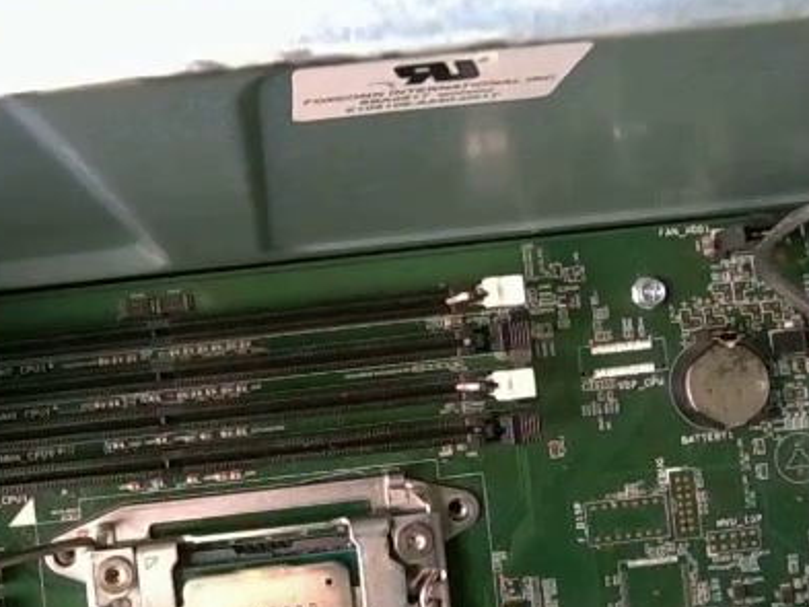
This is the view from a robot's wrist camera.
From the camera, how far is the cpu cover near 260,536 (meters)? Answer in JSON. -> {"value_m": 0.192}
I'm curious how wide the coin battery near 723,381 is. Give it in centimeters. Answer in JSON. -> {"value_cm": 2.3}
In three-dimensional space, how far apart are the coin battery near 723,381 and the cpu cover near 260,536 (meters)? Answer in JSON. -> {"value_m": 0.115}
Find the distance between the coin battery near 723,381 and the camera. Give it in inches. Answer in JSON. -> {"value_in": 7.5}
